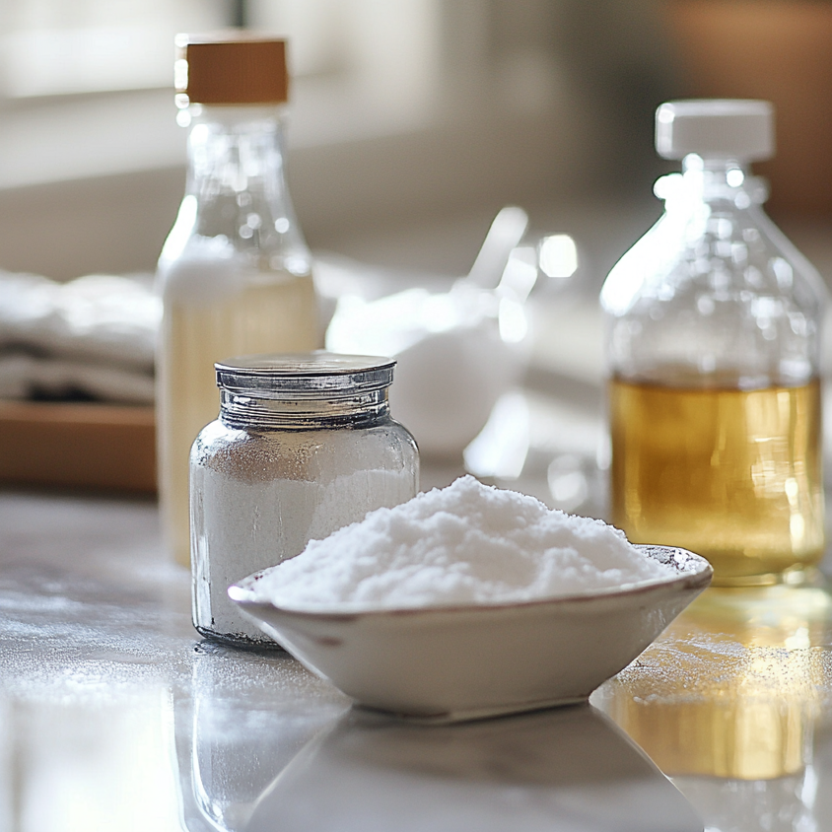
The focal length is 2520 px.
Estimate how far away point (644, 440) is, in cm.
80.0
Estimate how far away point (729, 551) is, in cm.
78.9
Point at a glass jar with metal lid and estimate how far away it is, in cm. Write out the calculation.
Position in the image: (289, 468)
Edge pixels: (194, 624), (368, 358)
Size in the image = √((368 - 194)² + (624 - 358)²) = 318 px
Actual size ≈ 8.8 cm
Depth = focal length × actual size / size in the image = 2520 × 8.8 / 318 = 69.7 cm
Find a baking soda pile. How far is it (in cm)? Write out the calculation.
Position in the image: (457, 554)
Edge pixels: (263, 573), (666, 567)
Size in the image = √((666 - 263)² + (573 - 567)²) = 403 px
Actual size ≈ 10.4 cm
Depth = focal length × actual size / size in the image = 2520 × 10.4 / 403 = 65.0 cm
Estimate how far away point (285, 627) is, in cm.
63.4
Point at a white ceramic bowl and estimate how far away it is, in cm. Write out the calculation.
Position in the image: (482, 643)
Edge pixels: (293, 655), (709, 582)
Size in the image = √((709 - 293)² + (655 - 582)²) = 422 px
Actual size ≈ 10.7 cm
Depth = focal length × actual size / size in the image = 2520 × 10.7 / 422 = 63.9 cm
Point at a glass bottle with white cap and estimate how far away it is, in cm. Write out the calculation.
Position in the image: (718, 362)
Edge pixels: (702, 104), (729, 584)
Size in the image = √((729 - 702)² + (584 - 104)²) = 481 px
Actual size ≈ 15.3 cm
Depth = focal length × actual size / size in the image = 2520 × 15.3 / 481 = 80.2 cm
